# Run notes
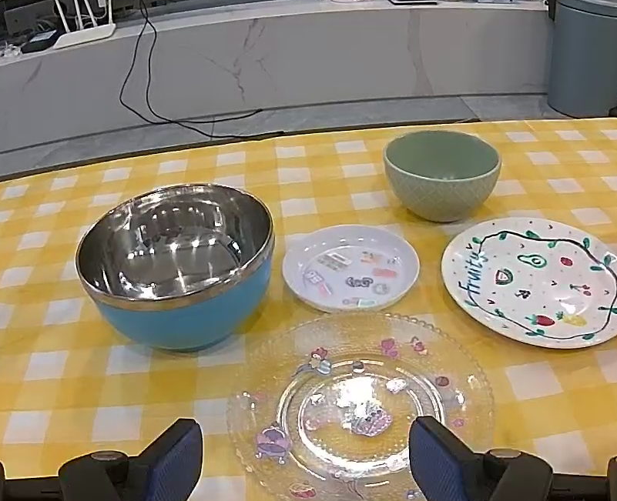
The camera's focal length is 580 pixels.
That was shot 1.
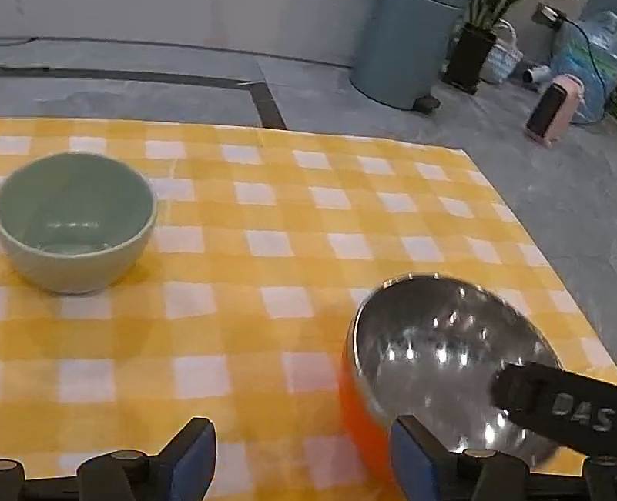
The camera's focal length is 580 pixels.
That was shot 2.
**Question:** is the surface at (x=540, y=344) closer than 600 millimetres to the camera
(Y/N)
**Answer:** Y.

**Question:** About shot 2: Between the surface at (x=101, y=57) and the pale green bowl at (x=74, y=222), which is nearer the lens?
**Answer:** The pale green bowl at (x=74, y=222).

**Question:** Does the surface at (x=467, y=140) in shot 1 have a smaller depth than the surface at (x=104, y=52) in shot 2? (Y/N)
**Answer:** Y.

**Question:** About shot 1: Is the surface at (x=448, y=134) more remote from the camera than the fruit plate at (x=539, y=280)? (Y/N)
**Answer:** Y.

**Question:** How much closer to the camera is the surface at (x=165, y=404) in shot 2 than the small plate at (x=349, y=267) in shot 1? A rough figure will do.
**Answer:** 138 millimetres.

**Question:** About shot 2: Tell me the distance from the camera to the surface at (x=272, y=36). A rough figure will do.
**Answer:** 1640 millimetres.

